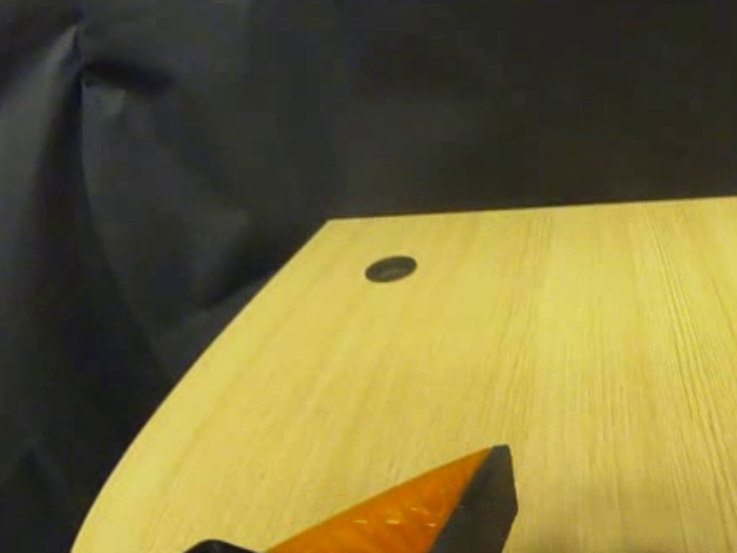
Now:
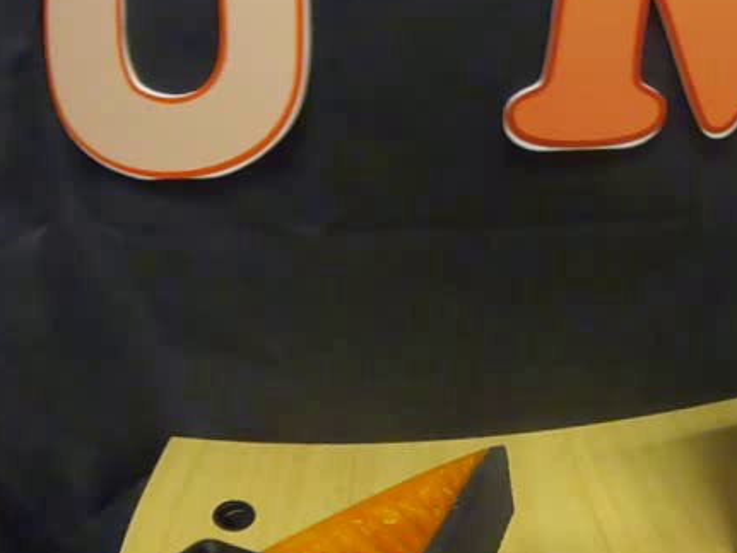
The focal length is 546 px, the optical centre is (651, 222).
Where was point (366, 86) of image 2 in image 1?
out of view
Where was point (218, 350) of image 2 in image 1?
[431, 75]
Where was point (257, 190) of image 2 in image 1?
out of view
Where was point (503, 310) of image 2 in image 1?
[715, 34]
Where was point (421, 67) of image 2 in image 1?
out of view
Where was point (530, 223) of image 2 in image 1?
out of view
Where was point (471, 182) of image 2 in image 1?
out of view
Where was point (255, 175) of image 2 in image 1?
out of view
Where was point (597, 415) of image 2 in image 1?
out of view
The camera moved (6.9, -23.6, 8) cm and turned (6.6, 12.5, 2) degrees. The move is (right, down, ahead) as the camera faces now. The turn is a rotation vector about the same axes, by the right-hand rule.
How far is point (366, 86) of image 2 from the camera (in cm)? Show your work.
In image 1: out of view, so can't triangulate
Depth by eye ≈ 32.1 cm
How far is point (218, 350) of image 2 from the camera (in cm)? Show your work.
In image 1: (431, 75)
Lens distortion: too large to triangulate
Depth by eye ≈ 37.5 cm
